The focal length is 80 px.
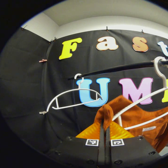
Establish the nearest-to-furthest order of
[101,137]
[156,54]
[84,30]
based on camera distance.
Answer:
1. [101,137]
2. [156,54]
3. [84,30]

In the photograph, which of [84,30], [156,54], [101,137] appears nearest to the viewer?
[101,137]

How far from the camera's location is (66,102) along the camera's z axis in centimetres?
78.0

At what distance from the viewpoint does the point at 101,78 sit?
669 millimetres

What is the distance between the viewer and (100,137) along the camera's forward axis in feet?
0.23

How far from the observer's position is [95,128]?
0.315 feet

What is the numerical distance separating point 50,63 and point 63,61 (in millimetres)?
203

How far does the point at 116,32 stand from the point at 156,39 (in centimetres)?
57.4

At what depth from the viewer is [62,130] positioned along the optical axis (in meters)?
0.81

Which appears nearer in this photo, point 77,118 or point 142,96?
point 142,96

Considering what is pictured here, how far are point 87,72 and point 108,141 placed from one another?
69.9 cm

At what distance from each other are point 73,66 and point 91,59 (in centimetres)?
21.0

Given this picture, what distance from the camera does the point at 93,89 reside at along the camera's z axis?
2.270 feet

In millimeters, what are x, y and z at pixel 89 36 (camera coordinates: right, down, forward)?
(13, -677, 757)

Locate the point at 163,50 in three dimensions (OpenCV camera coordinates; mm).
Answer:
(907, -506, 413)

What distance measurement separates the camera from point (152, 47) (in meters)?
0.49

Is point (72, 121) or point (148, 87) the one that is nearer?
point (148, 87)

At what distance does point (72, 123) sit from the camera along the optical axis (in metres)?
0.76

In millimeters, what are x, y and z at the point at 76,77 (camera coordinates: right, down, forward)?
(-43, -40, 419)

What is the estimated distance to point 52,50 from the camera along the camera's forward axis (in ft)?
2.93

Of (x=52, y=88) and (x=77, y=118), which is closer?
(x=77, y=118)

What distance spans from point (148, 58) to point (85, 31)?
2.885ft

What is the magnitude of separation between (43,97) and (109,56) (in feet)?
3.04
